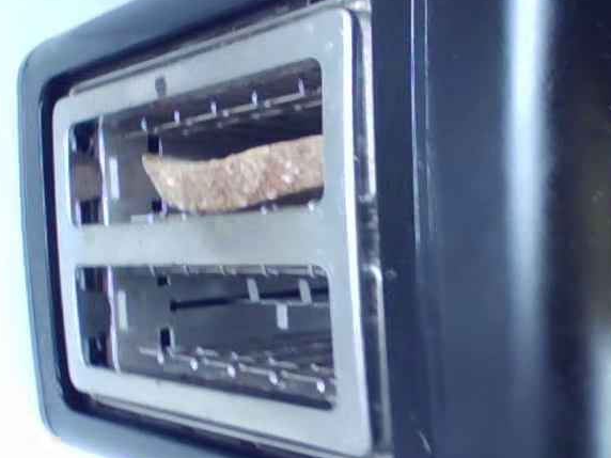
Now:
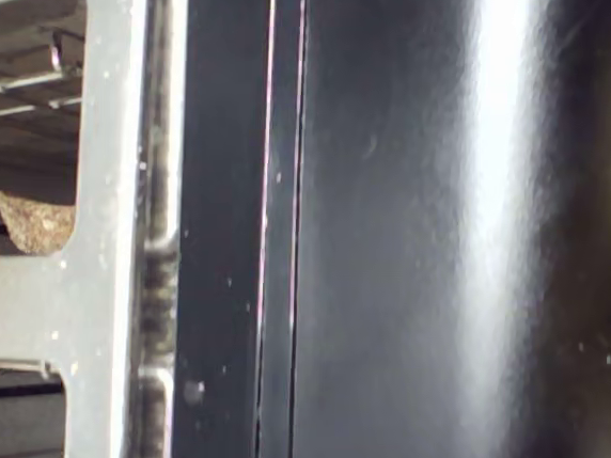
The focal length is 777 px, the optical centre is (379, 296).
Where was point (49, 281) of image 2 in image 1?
[313, 221]
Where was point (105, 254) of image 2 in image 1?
[340, 205]
